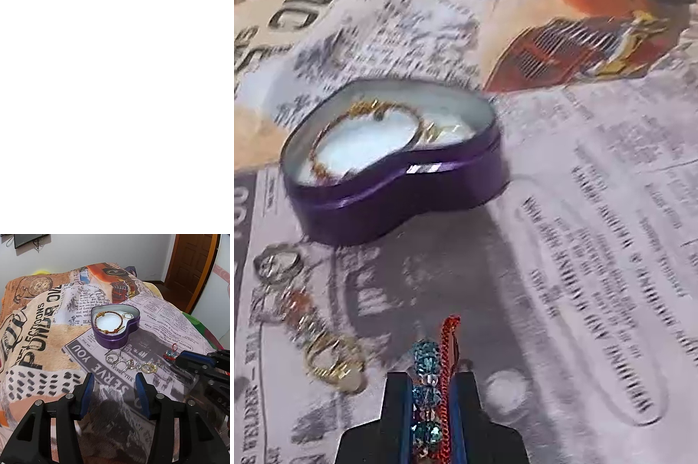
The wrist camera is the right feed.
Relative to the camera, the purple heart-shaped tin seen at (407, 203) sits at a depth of 20cm.
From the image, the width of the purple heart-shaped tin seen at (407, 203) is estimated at 10cm.
